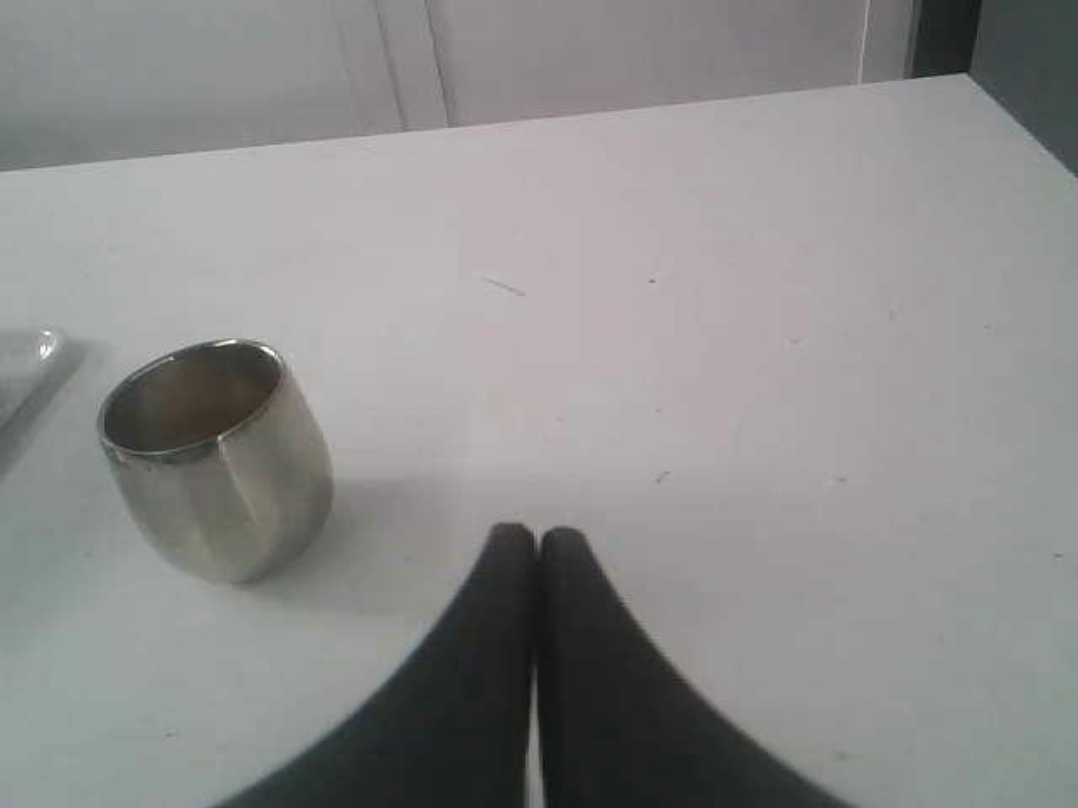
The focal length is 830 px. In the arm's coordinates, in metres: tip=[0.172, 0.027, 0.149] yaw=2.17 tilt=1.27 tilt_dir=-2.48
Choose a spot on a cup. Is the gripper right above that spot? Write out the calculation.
Cup: at (226, 478)
Going straight down, the gripper lands: below the picture
Offset right in the picture ≈ -0.128 m
Offset up in the picture ≈ 0.133 m
Picture right, in the arm's axes = (cos(yaw), sin(yaw)) = (cos(2.17), sin(2.17)) = (-0.564, 0.826)
Picture up, in the arm's axes = (-sin(yaw), cos(yaw)) = (-0.826, -0.564)
Move = offset right * picture right + offset up * picture up = -0.128 * (-0.564, 0.826) + 0.133 * (-0.826, -0.564) = (-0.038, -0.181) m
Goal = tip + move = (0.172, 0.027) + (-0.038, -0.181) = (0.134, -0.154) m
Length of the move = sqrt((-0.038)^2 + (-0.181)^2) = 0.185 m
Lined up (within 0.02 m)? 0.185 >= 0.02, so no
